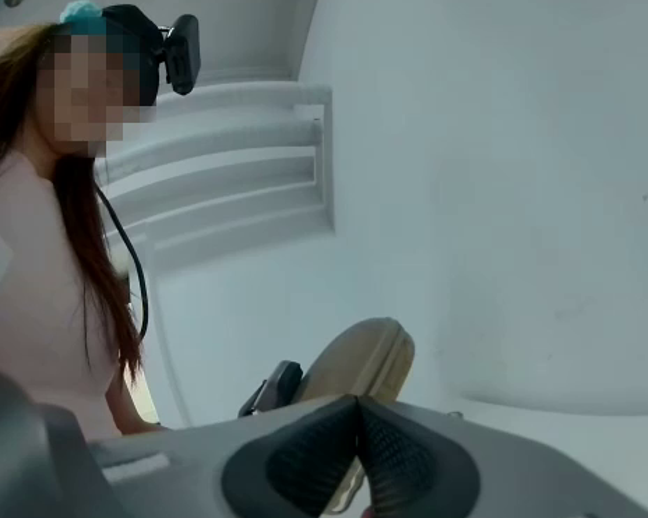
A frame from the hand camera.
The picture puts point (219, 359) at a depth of 842 millimetres.
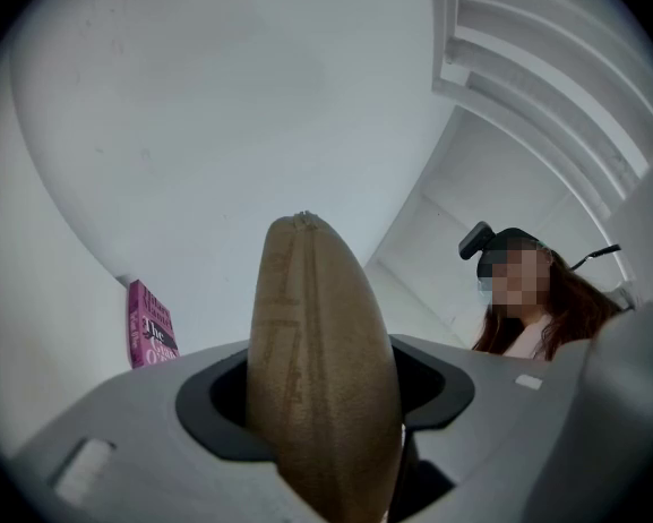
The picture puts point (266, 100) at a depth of 275 millimetres.
